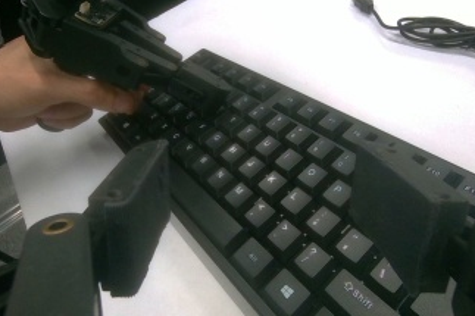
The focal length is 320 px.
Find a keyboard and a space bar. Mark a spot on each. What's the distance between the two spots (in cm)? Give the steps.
Keyboard: pixel (263, 168), depth ≈ 20.0 cm
Space bar: pixel (218, 224), depth ≈ 18.2 cm
Gap across the image ≈ 4.1 cm
Depth gap = 20.0 − 18.2 = 1.8 cm
Distance = √(gap across the image² + depth gap²) = √(4.1² + 1.8²) = 4.5 cm
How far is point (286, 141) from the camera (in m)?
0.211
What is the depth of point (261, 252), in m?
0.164
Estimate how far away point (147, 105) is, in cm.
28.2
